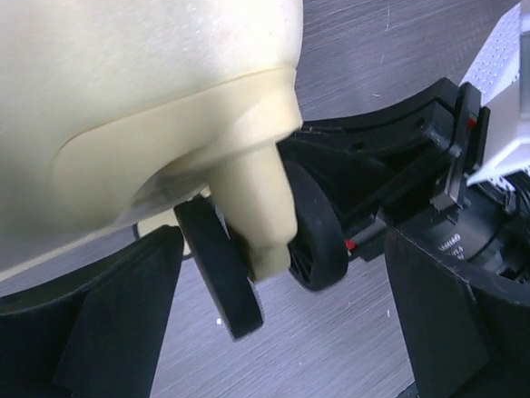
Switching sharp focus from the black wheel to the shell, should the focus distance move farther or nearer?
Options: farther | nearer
nearer
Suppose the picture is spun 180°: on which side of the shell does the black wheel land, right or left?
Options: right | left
left
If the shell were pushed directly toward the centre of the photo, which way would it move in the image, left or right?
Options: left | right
right
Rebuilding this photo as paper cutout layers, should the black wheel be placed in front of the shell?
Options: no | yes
no
